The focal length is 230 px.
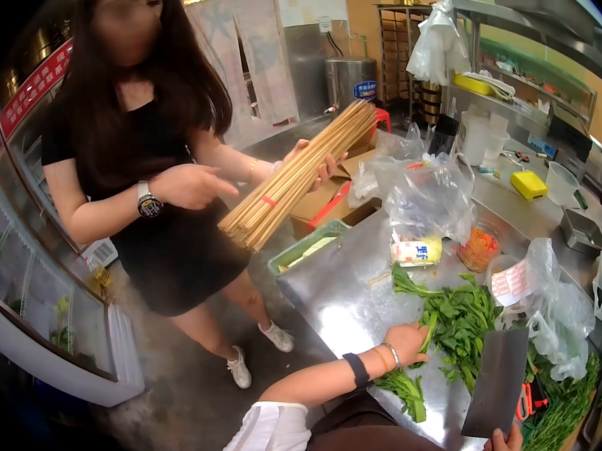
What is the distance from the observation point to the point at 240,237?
1.175ft

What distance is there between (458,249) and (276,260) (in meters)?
0.69

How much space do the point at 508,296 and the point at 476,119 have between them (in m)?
0.56

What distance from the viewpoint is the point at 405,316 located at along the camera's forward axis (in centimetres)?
49.8

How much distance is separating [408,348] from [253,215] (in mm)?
373

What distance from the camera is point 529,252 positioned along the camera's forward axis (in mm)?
347

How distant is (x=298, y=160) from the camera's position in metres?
0.38

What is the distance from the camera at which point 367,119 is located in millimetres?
451

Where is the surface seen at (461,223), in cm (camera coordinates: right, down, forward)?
(41.6, -0.7, 50.0)

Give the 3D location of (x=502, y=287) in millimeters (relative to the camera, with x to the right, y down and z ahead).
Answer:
(536, 167, 429)

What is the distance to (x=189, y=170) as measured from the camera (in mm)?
349

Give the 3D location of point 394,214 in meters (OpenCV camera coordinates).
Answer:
(0.251, -0.029, 0.590)

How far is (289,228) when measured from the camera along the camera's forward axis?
1610 millimetres

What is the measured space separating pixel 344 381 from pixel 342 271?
325mm

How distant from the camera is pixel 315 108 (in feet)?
9.68

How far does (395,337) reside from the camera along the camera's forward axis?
1.253 feet

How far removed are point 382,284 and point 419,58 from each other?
63.6 centimetres

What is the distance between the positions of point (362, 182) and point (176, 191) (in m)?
1.15
